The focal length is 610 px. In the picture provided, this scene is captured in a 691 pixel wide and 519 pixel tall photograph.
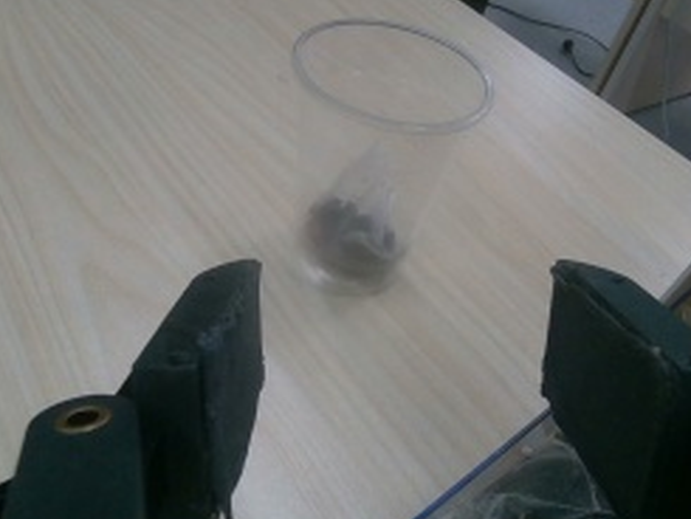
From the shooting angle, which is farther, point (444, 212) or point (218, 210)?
point (444, 212)

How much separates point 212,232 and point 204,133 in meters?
0.073

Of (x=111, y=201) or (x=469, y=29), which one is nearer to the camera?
(x=111, y=201)

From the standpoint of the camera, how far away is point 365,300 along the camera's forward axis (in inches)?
10.23

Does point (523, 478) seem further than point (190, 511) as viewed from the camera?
Yes

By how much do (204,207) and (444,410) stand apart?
140mm

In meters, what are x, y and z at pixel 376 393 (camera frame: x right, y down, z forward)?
(0.012, 0.050, 0.230)

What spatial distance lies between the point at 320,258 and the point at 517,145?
0.174 meters

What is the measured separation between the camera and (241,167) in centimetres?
30.4

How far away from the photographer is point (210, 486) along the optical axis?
0.241ft

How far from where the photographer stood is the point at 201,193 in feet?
0.944

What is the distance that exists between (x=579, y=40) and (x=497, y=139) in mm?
1891

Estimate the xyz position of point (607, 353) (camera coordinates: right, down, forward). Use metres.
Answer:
(0.036, 0.013, 0.082)

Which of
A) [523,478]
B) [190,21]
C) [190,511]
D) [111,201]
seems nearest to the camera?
[190,511]

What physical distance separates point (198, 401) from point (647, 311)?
0.059 metres

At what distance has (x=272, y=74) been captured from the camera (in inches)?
14.62

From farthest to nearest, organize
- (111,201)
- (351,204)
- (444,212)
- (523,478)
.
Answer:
(444,212)
(111,201)
(351,204)
(523,478)

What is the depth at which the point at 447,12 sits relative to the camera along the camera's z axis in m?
0.479

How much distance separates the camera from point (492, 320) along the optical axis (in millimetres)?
265

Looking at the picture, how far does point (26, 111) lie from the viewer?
1.001ft

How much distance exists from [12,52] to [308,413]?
0.882 feet

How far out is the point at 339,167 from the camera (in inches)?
8.21

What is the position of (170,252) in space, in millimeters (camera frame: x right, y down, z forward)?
(-74, -3, 259)
